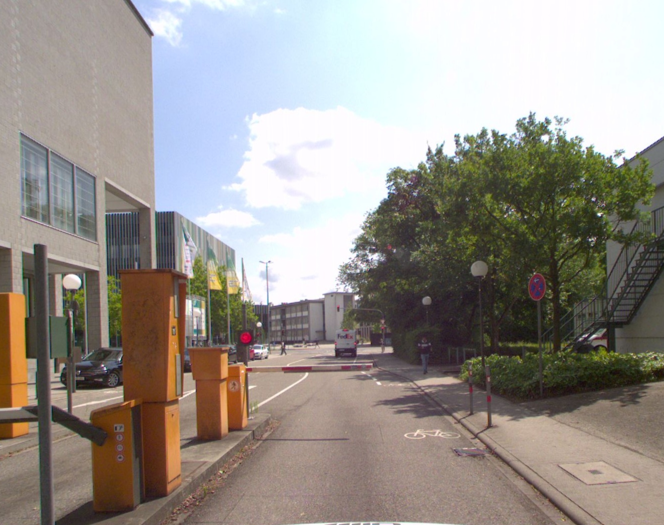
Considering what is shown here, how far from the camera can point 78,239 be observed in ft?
69.2

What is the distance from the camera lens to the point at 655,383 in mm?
9791

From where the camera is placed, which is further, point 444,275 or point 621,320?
point 444,275

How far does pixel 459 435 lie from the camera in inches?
286

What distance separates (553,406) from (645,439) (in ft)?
10.8

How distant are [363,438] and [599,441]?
3.33 m

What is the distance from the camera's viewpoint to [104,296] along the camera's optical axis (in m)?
22.6

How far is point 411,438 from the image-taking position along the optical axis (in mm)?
7207

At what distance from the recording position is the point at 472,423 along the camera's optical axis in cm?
809

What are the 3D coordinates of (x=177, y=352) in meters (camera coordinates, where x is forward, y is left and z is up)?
(4.78, 1.51, -0.89)

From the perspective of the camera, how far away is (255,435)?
7.48m

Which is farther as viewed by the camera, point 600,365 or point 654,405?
point 600,365

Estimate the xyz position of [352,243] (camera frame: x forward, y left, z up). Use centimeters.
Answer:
(5468, -250, 184)

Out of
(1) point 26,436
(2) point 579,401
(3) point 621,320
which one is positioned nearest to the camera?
(1) point 26,436

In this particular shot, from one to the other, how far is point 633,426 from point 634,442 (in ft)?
3.31

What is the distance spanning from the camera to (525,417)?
8208 millimetres

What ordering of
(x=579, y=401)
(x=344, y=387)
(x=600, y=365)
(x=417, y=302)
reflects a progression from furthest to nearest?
(x=417, y=302)
(x=344, y=387)
(x=600, y=365)
(x=579, y=401)

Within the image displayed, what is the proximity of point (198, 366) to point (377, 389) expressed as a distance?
8.76 m

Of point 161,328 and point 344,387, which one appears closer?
point 161,328

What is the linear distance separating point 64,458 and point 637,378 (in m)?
11.1

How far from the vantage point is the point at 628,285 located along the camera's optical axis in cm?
1650

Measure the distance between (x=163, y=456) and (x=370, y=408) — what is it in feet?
22.7

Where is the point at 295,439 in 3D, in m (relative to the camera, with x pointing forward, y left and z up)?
(7.20, 0.56, -2.70)
